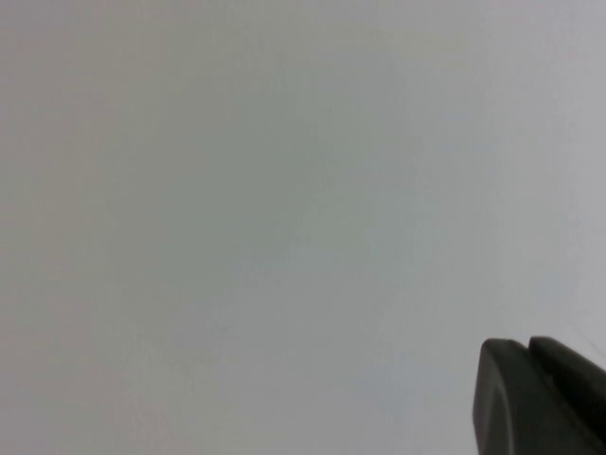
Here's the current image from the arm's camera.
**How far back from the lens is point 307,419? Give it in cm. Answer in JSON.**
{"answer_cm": 53.4}

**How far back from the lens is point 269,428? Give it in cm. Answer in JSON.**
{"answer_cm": 53.5}

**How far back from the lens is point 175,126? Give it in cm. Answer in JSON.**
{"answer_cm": 47.7}

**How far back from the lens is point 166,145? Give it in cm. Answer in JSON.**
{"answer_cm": 48.0}

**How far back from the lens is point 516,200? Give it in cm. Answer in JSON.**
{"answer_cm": 50.0}

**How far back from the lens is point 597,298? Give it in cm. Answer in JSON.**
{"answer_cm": 52.1}

